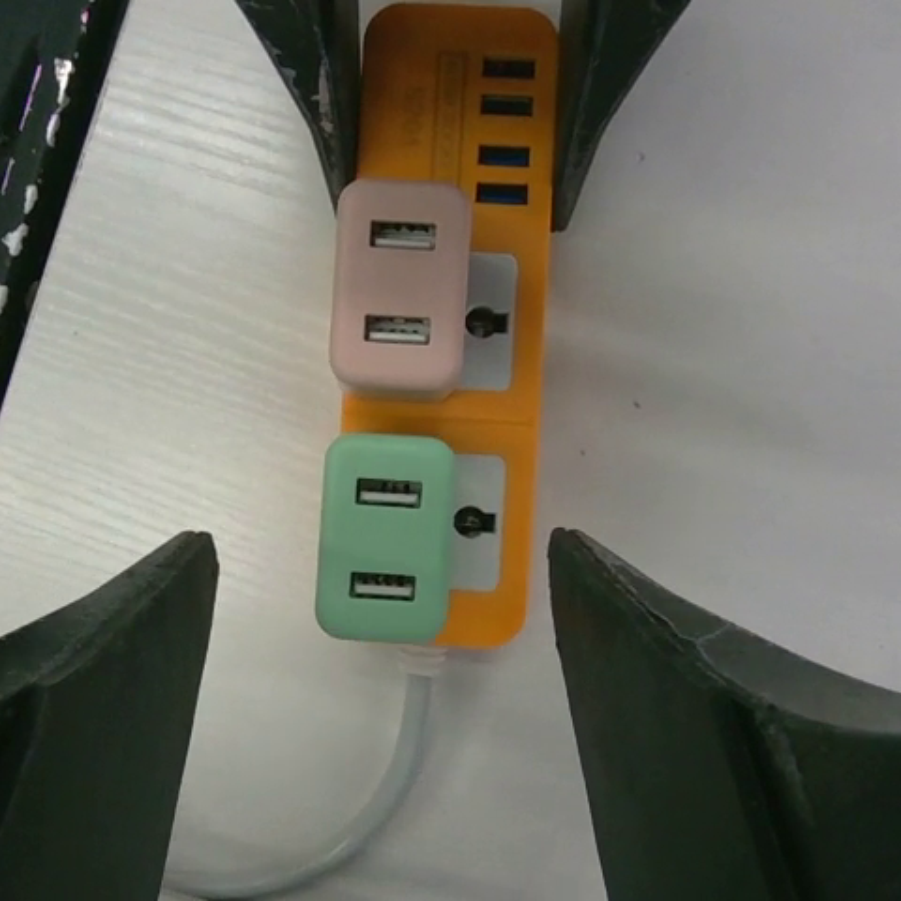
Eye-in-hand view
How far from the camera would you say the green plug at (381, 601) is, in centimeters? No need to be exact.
16

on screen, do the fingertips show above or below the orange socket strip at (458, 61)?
below

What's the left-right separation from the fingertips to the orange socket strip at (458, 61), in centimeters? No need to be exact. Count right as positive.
2

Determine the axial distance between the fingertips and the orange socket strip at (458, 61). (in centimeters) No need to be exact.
12

